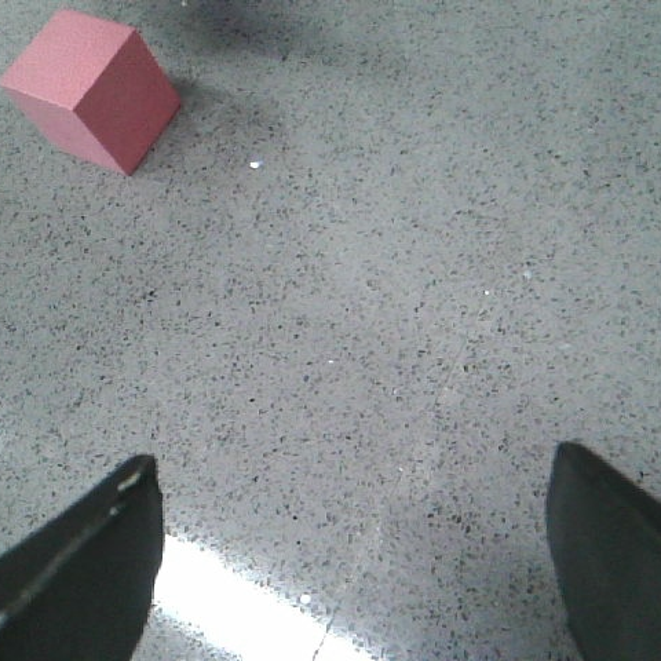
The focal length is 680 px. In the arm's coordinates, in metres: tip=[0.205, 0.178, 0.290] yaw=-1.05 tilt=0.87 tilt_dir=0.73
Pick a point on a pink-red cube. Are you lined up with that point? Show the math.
Pink-red cube: pixel (88, 83)
Going straight down, the gripper lands at: (481, 600)
Error right in the picture ≈ -0.172 m
Error up in the picture ≈ 0.251 m
Picture right, in the arm's axes = (cos(yaw), sin(yaw)) = (cos(-1.05), sin(-1.05)) = (0.498, -0.867)
Picture up, in the arm's axes = (-sin(yaw), cos(yaw)) = (0.867, 0.498)
Move = error right * picture right + error up * picture up = -0.172 * (0.498, -0.867) + 0.251 * (0.867, 0.498) = (0.132, 0.274) m
Goal = tip + move = (0.205, 0.178) + (0.132, 0.274) = (0.337, 0.452) m
Distance to move = sqrt(0.132^2 + 0.274^2) = 0.304 m
Lined up (within 0.02 m)? 0.304 >= 0.02, so no
